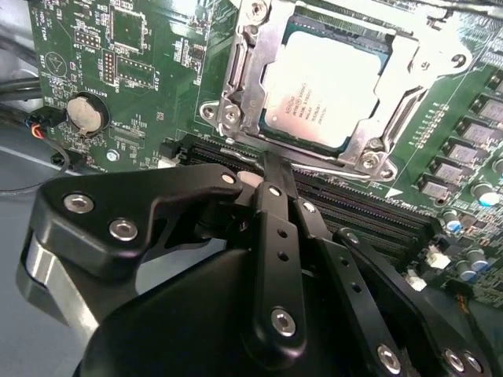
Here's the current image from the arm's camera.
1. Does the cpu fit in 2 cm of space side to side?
no
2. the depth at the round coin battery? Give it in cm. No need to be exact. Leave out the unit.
17
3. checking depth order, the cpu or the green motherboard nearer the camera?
cpu
